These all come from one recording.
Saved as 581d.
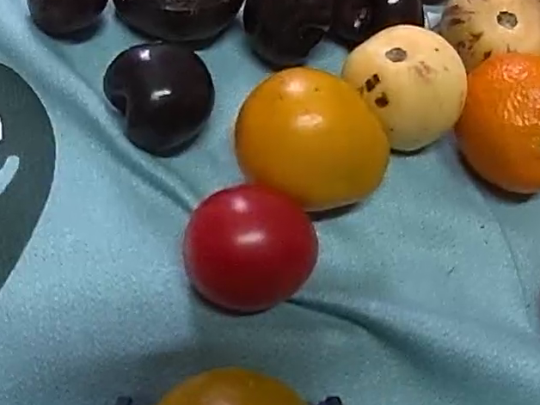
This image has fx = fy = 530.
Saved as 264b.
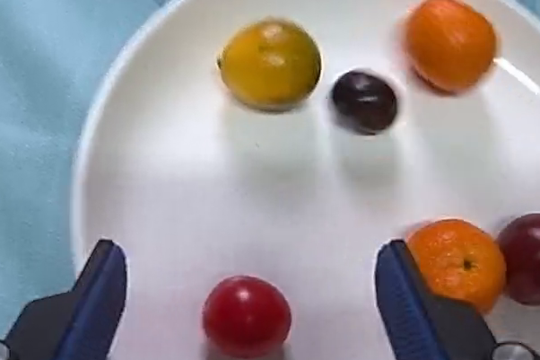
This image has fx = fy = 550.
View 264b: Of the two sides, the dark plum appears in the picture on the right.
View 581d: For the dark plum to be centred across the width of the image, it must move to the right.
